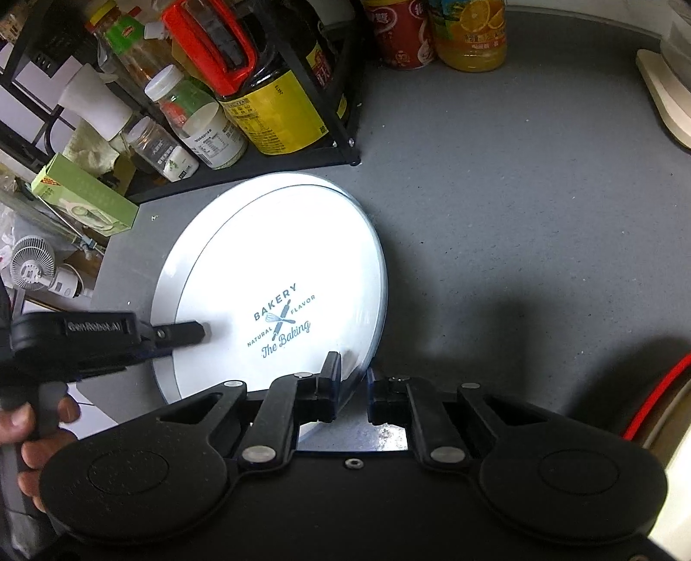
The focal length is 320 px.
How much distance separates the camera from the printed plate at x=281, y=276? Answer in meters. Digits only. 0.200
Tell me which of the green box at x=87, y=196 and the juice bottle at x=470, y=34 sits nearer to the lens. juice bottle
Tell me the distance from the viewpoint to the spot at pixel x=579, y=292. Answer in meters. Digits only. 0.186
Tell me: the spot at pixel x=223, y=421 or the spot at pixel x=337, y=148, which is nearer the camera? spot at pixel x=223, y=421
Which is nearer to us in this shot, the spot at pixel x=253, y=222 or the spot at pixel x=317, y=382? spot at pixel x=317, y=382
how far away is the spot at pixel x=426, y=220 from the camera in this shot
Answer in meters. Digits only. 0.217
